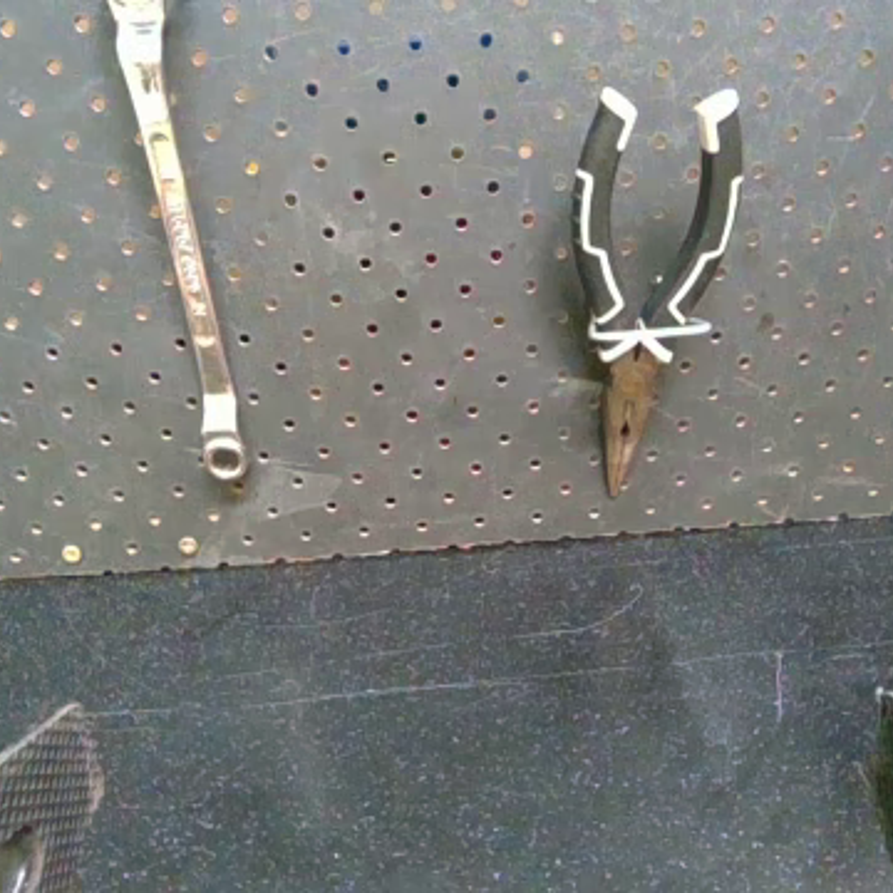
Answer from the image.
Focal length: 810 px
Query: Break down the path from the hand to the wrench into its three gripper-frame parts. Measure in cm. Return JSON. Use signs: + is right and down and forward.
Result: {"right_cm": -12.1, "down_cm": -7.8, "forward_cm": 22.3}
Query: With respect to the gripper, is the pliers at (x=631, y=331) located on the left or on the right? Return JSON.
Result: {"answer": "right"}
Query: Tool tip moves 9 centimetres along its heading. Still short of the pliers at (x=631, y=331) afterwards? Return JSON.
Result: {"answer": true}
